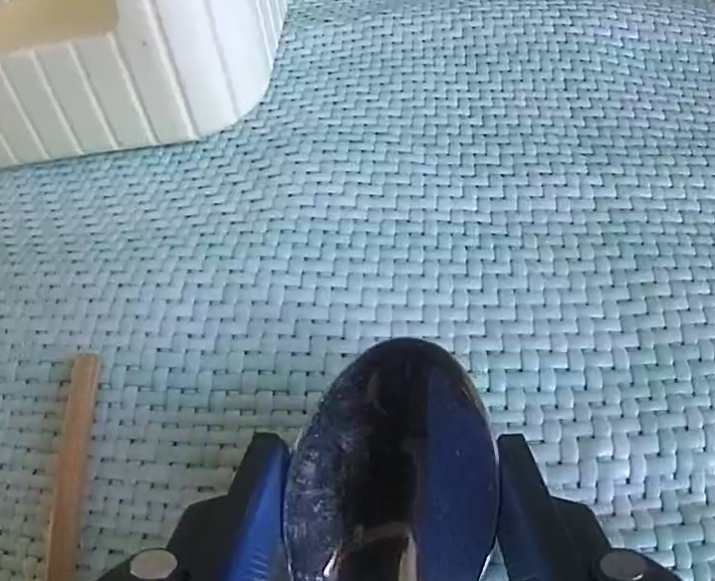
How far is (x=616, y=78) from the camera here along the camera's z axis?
0.205 metres

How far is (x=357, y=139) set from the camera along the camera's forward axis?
195mm

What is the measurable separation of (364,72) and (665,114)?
0.366ft

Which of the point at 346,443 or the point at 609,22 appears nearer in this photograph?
the point at 346,443

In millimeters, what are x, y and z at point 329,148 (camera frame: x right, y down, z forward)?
(-9, -45, 193)

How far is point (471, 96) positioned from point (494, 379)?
10.9cm

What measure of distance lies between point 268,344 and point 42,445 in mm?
67

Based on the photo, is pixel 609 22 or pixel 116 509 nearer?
pixel 116 509

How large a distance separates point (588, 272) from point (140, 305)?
12.4cm

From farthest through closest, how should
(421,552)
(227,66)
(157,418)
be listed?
(227,66), (157,418), (421,552)

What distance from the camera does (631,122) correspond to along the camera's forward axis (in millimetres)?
191

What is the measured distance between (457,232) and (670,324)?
64 mm

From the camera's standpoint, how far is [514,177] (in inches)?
7.10

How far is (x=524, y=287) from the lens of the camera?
0.157m

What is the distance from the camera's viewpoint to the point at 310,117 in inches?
8.05

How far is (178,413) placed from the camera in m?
0.145

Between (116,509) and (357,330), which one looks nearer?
(116,509)

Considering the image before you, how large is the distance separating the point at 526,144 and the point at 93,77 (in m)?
0.141

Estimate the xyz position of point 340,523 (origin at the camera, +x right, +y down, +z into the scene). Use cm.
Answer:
(-0.3, 3.9, 9.6)

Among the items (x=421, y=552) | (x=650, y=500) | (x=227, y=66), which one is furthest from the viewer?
(x=227, y=66)

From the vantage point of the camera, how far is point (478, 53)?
218mm

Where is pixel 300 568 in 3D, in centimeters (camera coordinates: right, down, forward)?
(-1.0, 4.8, 9.7)

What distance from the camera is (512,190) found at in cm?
17.7
